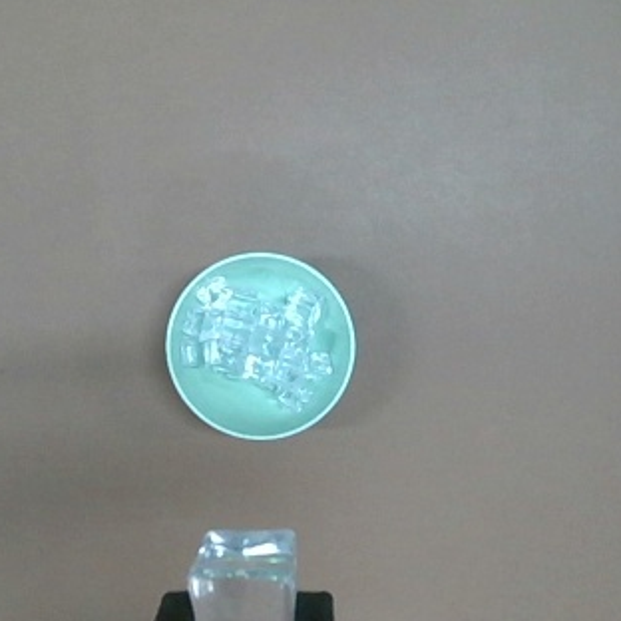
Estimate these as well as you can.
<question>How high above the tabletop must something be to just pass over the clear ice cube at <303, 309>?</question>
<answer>~2.1 centimetres</answer>
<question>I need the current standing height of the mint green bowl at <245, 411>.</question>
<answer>~3.5 centimetres</answer>
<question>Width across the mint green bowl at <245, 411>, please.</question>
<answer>~13.6 centimetres</answer>
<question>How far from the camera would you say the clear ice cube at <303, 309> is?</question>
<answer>~57.6 centimetres</answer>
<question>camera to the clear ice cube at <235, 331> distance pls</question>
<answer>~57.4 centimetres</answer>
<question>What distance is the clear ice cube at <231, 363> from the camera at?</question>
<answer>~57.7 centimetres</answer>
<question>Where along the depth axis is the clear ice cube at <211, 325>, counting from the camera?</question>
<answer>~57.0 centimetres</answer>
